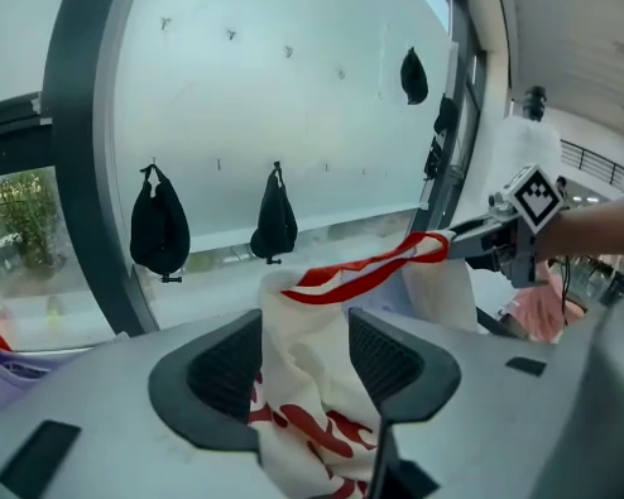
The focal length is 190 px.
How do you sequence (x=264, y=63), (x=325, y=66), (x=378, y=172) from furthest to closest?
(x=378, y=172)
(x=325, y=66)
(x=264, y=63)

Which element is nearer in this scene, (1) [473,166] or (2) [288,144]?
(2) [288,144]

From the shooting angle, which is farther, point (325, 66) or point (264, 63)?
point (325, 66)

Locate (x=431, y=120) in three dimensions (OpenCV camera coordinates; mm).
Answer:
(735, -752, 885)

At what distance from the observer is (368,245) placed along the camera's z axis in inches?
51.37

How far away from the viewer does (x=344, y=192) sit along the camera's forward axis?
2.614ft

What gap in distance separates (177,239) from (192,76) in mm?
403

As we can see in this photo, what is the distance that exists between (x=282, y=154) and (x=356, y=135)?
12.92 inches

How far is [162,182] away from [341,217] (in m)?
0.723

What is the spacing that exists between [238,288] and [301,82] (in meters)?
0.765

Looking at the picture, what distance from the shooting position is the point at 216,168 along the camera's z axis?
455mm

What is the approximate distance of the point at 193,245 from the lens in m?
0.520

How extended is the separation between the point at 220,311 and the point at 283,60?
35.35 inches

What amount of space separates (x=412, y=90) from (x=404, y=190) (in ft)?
1.899

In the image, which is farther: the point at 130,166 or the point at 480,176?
the point at 480,176

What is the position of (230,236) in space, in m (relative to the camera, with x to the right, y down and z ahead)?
(-0.266, -0.037, 0.592)

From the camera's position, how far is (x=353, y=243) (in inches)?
45.73

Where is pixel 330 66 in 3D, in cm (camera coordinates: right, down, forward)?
(6.5, -58.7, 44.9)

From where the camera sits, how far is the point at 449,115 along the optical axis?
881mm

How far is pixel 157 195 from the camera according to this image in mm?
339

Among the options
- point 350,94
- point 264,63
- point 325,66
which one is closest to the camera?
point 264,63

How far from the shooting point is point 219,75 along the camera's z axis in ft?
1.057

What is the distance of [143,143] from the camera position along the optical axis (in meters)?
0.306
